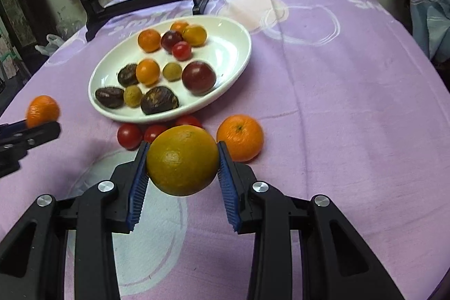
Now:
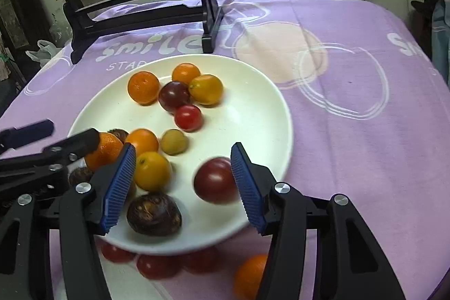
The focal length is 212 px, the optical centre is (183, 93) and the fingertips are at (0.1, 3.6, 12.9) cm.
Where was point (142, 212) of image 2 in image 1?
[149, 101]
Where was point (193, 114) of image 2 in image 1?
[184, 47]
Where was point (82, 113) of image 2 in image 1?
[100, 64]
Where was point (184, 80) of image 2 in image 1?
[178, 30]
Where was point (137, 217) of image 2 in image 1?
[146, 103]
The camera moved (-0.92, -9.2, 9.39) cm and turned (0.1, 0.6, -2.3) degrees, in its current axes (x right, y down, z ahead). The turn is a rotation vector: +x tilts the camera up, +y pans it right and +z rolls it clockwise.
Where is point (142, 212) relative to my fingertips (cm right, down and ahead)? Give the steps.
In image 1: (149, 101)
Lens distortion: too large to triangulate
Estimated depth ≈ 14.9 cm
Right of the camera ≈ -3.4 cm
Down from the camera ≈ 9.6 cm
From the fingertips = (right, down, depth) − fingertips = (-3.4, 9.6, 14.9) − (0.1, 3.6, 12.9) = (-3.5, 6.0, 2.0) cm
Between the fingers? no
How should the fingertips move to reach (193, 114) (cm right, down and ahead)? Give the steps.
In image 1: (184, 47)
Lens distortion: small
With the camera's turn undone = (184, 47) rotated by (-0.1, -0.6, 2.3) degrees = (184, 47)
Disparity in y = 47 − 114 = -67 px
Pixels from centre = 47 − 93 = -46 px
Depth = (focal length × move down − pixels from centre × move ahead) / disparity = (212 × (-9.2) − (-46) × 9.39) / (-67) = (-1950.4 − (-431.94)) / (-67) = -1518.46 / (-67) = 22.7 cm
Right of the camera = (x − centre x) × depth / focal length = (193 − 183) × 22.7 / 212 = 1.1 cm
Down from the camera = (y − centre y) × depth / focal length = (114 − 93) × 22.7 / 212 = 2.2 cm
From the fingertips = (right, down, depth) − fingertips = (1.1, 2.2, 22.7) − (0.1, 3.6, 12.9) = (1.0, -1.4, 9.8) cm
Between the fingers? no
